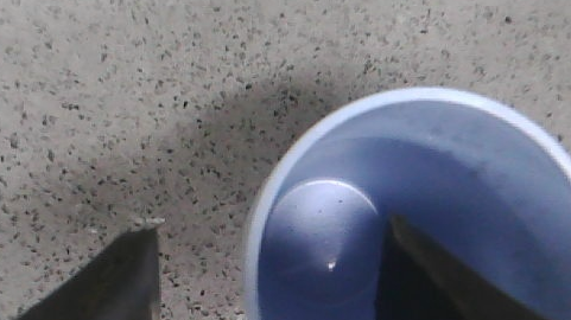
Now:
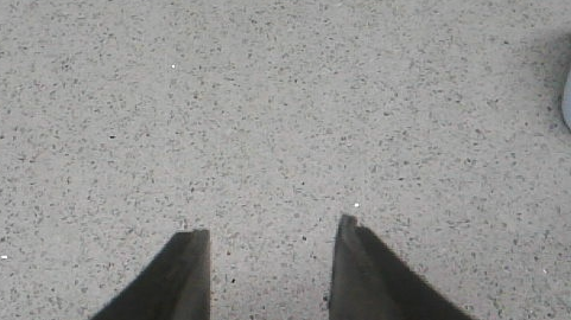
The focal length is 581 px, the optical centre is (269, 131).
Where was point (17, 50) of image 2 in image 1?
out of view
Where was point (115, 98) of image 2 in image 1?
out of view
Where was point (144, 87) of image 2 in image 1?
out of view
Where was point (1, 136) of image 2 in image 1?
out of view
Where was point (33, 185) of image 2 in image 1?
out of view
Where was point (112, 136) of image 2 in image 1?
out of view
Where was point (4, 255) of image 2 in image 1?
out of view
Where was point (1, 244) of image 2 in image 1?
out of view
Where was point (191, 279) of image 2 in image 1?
on the gripper
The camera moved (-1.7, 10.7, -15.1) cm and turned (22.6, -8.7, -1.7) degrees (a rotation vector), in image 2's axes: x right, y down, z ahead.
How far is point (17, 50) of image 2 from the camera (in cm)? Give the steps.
In image 1: out of view, so can't triangulate
Depth ≈ 37.7 cm
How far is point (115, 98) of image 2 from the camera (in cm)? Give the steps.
In image 1: out of view, so can't triangulate
Depth ≈ 35.8 cm
